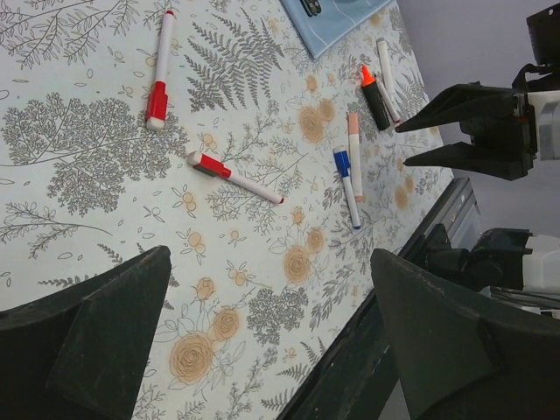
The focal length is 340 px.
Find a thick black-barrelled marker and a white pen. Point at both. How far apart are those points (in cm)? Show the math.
Thick black-barrelled marker: at (370, 87), depth ≈ 50.2 cm
White pen: at (353, 117), depth ≈ 47.0 cm
Offset across the image ≈ 6.3 cm
Depth offset = 50.2 - 47.0 = 3.2 cm
Distance = sqrt(offset across the image^2 + depth offset^2) = sqrt(6.3^2 + 3.2^2) = 7.1 cm
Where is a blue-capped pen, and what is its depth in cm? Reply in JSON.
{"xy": [341, 155], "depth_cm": 43.6}
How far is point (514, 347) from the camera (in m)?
0.06
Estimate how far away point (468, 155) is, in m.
0.38
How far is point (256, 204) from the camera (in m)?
0.35
